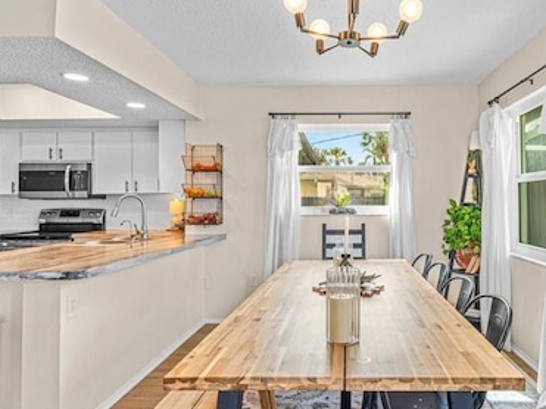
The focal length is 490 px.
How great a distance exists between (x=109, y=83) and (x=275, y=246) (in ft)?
7.39

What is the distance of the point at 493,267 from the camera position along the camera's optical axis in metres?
4.11

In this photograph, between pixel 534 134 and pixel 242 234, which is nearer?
pixel 534 134

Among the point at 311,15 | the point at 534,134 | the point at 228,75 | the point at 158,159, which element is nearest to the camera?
the point at 311,15

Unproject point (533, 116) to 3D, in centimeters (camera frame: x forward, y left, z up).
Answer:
(385, -221, 75)

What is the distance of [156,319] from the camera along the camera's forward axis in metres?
4.19

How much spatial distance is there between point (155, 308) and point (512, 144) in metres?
3.38

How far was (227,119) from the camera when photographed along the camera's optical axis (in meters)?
5.41

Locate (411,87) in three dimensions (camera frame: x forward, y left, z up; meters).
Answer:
(5.05, -1.49, 1.26)

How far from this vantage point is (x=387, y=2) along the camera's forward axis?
9.66 feet

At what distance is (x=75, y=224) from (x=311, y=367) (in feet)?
17.6

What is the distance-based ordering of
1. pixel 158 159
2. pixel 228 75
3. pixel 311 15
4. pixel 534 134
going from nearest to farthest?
pixel 311 15
pixel 534 134
pixel 228 75
pixel 158 159

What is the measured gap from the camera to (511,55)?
3.89 m

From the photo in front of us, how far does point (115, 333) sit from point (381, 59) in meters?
2.98

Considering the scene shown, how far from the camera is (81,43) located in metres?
3.00

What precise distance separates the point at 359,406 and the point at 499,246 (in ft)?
6.45

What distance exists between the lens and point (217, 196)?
5.33 meters

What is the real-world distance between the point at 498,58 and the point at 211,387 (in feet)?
12.4

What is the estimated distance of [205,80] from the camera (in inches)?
201

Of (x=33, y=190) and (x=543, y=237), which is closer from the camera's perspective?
(x=543, y=237)

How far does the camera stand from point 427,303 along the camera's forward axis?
2.35m

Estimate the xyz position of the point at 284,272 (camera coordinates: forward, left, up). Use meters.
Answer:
(3.47, -0.09, -0.48)

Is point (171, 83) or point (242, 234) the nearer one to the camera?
point (171, 83)
